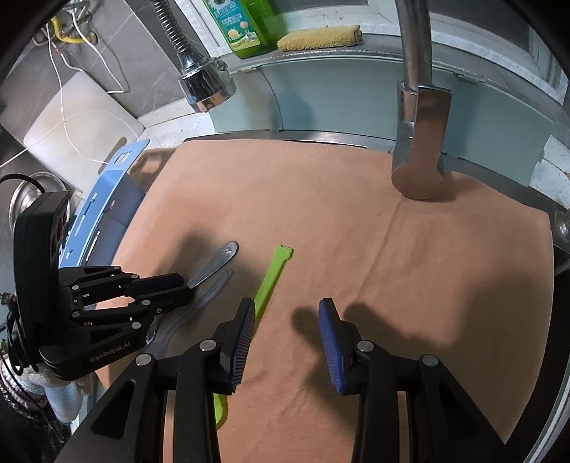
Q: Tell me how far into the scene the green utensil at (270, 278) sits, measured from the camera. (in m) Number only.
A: 0.170
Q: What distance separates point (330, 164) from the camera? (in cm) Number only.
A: 19.5
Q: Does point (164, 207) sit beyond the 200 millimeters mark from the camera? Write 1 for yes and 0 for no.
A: 1
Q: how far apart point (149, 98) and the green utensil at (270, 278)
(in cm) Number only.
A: 60.8
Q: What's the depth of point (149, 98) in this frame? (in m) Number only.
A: 0.409
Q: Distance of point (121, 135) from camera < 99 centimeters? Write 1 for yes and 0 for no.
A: 1
